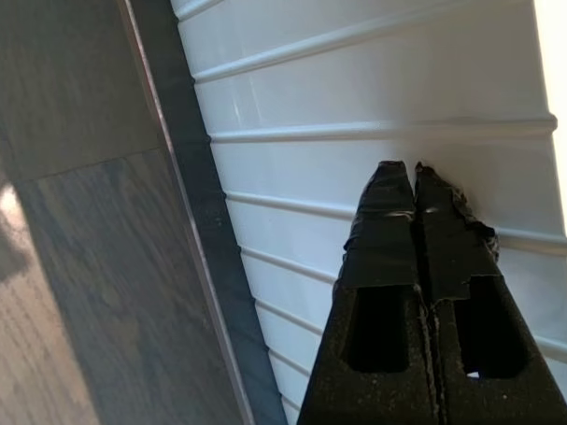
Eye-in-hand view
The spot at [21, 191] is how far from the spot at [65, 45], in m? 0.109
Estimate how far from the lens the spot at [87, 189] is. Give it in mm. 463
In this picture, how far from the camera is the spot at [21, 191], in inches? 17.5
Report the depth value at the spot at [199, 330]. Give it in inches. 20.1
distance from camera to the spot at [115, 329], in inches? 18.9
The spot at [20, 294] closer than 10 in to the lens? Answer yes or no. no
